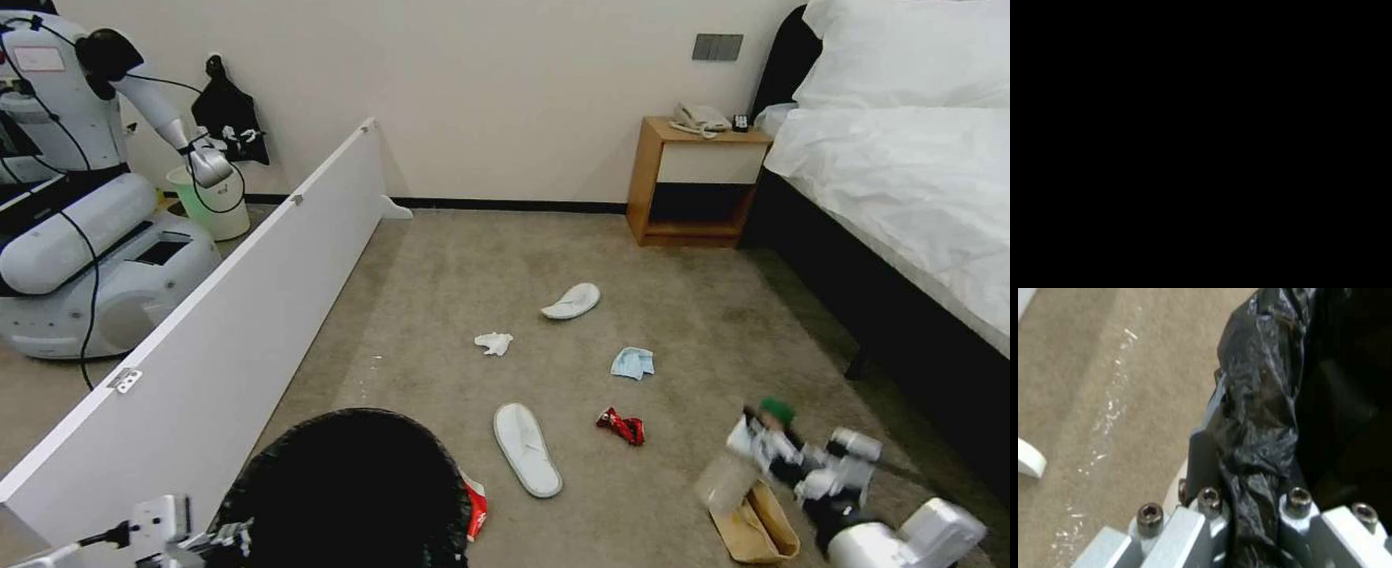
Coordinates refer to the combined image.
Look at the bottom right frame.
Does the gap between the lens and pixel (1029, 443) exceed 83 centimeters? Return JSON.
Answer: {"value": false}
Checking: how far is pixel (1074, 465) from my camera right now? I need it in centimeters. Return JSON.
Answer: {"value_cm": 52.4}
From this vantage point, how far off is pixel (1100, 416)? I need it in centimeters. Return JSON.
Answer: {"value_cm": 57.3}
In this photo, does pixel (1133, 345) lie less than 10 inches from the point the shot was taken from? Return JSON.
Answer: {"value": false}
